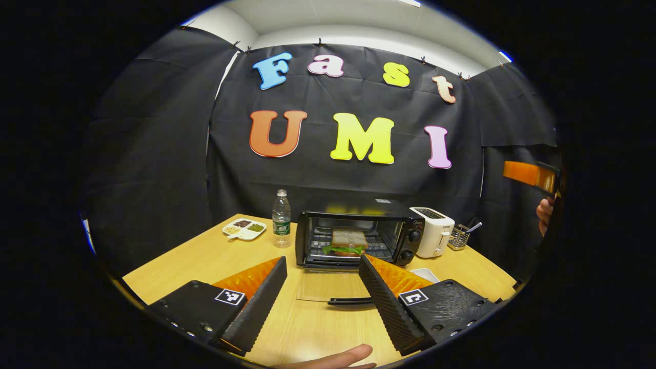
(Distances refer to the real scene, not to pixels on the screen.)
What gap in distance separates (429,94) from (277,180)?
44.28 inches

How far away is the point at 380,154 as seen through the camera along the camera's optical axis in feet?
2.60

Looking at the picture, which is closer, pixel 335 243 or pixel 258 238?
pixel 335 243

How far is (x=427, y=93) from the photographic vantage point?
74.0 cm

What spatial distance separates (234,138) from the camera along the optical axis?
749mm

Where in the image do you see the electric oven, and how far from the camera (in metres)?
(359, 233), 0.492 metres

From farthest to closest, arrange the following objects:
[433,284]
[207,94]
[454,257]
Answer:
[207,94] > [454,257] > [433,284]

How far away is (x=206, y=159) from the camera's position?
0.72 meters

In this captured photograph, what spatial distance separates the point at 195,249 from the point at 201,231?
0.46 meters

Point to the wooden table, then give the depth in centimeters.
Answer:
[205,262], 31.4 centimeters

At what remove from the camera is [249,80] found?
709 mm

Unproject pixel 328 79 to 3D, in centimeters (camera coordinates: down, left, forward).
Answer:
(-70.3, -1.4, 74.4)

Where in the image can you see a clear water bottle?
(281, 219)

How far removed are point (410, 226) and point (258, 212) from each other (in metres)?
0.73

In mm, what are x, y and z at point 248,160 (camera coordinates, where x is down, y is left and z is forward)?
(-162, 398, 772)

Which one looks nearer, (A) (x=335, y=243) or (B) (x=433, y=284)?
(B) (x=433, y=284)

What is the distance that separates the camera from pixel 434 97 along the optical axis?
2.393 ft

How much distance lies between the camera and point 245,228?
0.54m

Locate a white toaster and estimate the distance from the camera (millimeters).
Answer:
[432, 238], 406 millimeters

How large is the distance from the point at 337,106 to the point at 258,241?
2.634 feet

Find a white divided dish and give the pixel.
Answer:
[244, 229]

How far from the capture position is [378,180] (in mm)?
803
